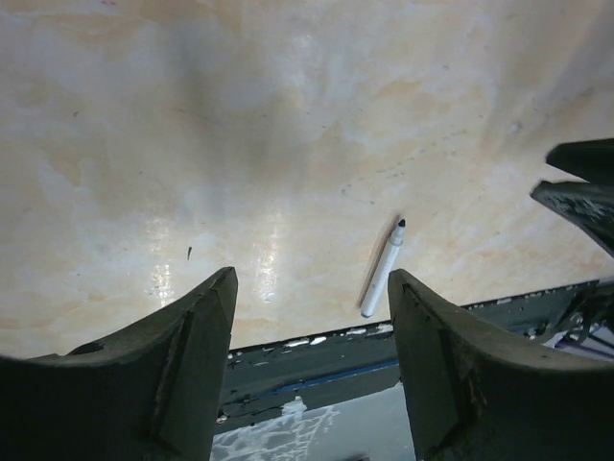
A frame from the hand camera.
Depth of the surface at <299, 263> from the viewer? About 0.210 meters.
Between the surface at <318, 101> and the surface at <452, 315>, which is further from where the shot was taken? The surface at <318, 101>.
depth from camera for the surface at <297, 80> About 0.137 meters.
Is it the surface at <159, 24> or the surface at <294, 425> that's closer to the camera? The surface at <159, 24>.
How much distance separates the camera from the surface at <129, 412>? About 0.063 meters.
